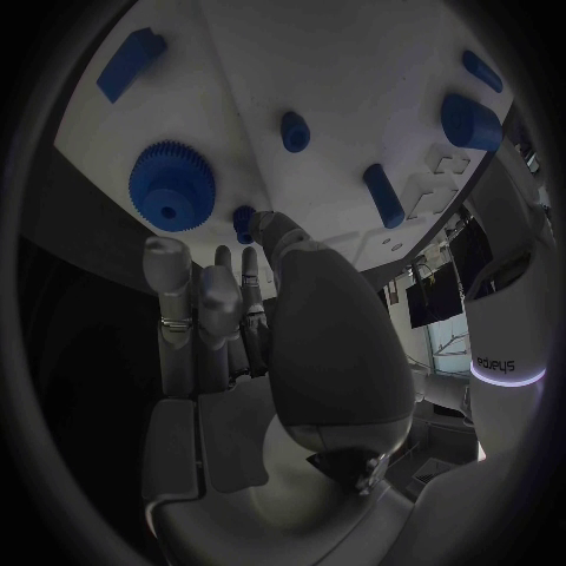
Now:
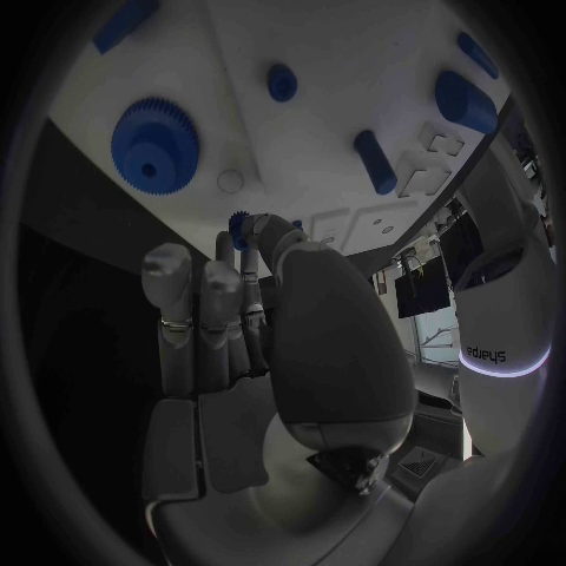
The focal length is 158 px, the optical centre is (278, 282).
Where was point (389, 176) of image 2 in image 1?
[397, 211]
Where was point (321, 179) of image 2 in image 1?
[331, 210]
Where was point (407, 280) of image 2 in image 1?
[418, 288]
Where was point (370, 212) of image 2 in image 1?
[379, 233]
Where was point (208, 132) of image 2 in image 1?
[223, 173]
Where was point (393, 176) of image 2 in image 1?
[400, 210]
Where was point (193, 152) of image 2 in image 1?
[210, 194]
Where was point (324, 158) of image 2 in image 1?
[335, 192]
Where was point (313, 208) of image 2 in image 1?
[323, 234]
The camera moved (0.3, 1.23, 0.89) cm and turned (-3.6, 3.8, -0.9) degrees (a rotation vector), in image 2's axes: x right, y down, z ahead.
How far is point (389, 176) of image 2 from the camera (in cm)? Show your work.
Match in image 1: (397, 211)
Lens distortion: too large to triangulate
Depth ≈ 7.7 cm
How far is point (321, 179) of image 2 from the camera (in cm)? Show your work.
Match in image 1: (331, 210)
Lens distortion: too large to triangulate
Depth ≈ 12.8 cm
